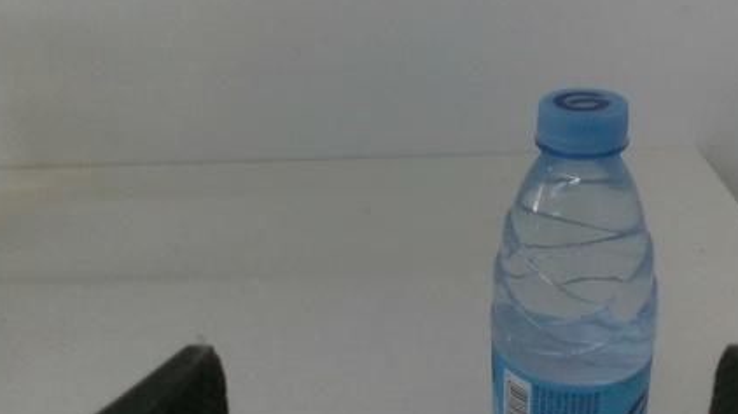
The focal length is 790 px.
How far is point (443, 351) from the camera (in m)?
0.415
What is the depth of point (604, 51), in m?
0.601
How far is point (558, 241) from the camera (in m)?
0.274
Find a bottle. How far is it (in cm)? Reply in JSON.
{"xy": [572, 271], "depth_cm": 27.5}
